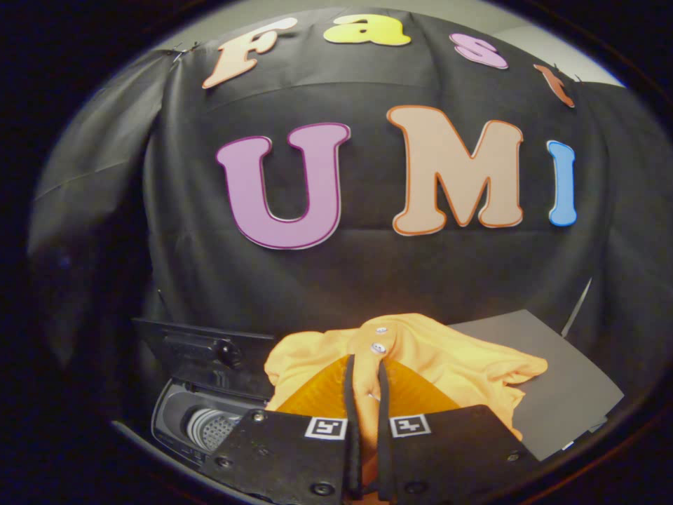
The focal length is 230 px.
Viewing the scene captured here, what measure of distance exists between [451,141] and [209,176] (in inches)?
20.64

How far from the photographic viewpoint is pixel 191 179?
1.502 feet

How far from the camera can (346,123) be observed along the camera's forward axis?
373 mm

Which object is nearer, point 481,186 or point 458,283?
point 481,186

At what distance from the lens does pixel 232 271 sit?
1.720 feet

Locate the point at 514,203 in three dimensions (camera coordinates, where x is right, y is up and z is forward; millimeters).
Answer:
(371, 126, 371)

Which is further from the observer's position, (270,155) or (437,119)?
(270,155)

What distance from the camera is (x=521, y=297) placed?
1.495 feet

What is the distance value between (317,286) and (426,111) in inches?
18.73

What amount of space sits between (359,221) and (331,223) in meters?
0.055

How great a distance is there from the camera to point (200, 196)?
0.474m

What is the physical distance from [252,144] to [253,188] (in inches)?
4.35

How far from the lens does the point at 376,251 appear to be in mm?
456

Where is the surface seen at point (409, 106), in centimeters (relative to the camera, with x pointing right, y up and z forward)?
(12.4, 32.1, 33.4)

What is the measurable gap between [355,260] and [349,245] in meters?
0.039

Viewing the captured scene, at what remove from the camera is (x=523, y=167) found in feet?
1.119

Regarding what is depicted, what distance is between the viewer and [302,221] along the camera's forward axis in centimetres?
46.0

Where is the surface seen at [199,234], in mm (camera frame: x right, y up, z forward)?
(-347, 54, 504)

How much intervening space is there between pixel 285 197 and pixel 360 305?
314mm

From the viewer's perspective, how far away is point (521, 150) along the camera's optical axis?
0.327 m

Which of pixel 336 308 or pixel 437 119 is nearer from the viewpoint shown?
pixel 437 119
